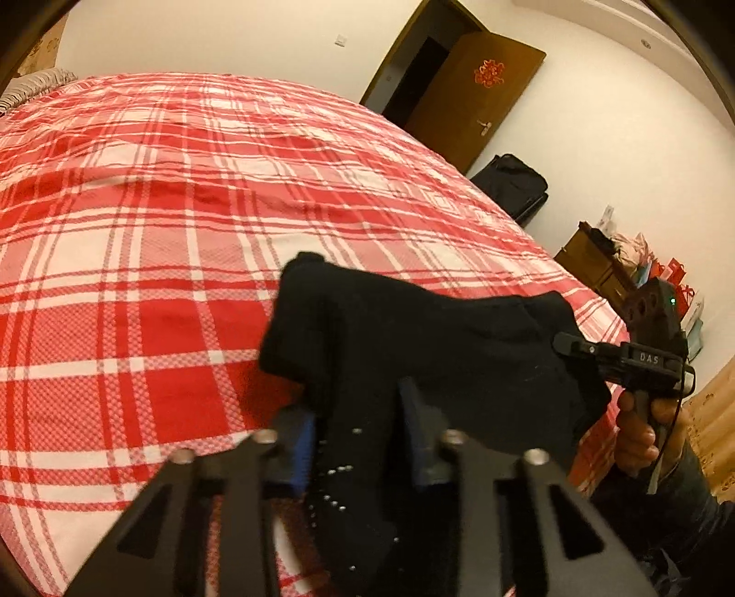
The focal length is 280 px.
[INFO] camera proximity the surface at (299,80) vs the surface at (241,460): surface at (241,460)
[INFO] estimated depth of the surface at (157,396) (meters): 0.093
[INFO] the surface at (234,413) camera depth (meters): 0.108
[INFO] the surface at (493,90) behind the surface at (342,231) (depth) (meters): 1.493
